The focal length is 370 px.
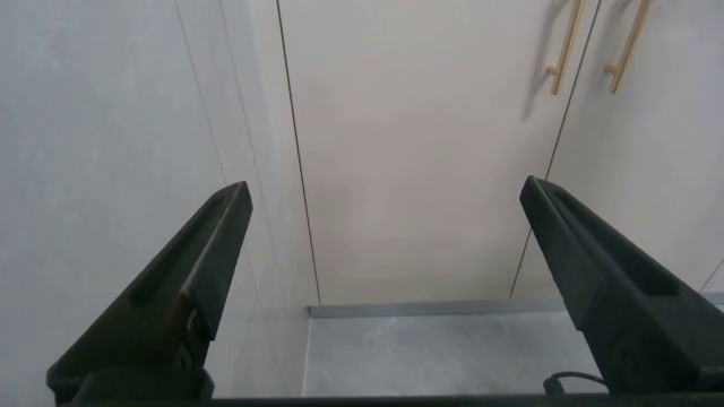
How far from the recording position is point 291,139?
55.0 cm

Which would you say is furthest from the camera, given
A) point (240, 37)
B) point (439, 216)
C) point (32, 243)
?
point (439, 216)

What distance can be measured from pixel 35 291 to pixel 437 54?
1.538 ft

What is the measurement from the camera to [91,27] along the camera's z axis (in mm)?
180

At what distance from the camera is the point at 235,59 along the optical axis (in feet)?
1.272

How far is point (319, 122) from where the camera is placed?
0.535 metres

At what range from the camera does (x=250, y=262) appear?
418mm

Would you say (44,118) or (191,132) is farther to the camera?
(191,132)

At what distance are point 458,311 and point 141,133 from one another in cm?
78.3

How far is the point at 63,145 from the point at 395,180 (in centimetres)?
47.4

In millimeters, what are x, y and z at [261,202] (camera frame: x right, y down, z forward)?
(-126, -6, 468)

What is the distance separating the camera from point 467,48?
0.477 m

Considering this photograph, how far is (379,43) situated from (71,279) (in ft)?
1.386

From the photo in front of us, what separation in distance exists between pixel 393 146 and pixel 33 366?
480 mm

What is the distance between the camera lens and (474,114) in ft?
1.742

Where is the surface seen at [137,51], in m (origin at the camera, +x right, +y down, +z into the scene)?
(-0.132, -0.092, 0.215)

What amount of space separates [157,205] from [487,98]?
0.444 metres

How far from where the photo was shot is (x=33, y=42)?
0.148m

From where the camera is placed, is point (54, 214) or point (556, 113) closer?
point (54, 214)

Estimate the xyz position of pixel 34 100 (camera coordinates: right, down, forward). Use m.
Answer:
(-0.131, -0.043, 0.146)

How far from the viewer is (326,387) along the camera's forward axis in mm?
733

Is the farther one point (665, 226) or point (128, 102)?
point (665, 226)

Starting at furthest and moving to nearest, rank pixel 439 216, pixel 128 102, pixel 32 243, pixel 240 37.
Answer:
1. pixel 439 216
2. pixel 240 37
3. pixel 128 102
4. pixel 32 243
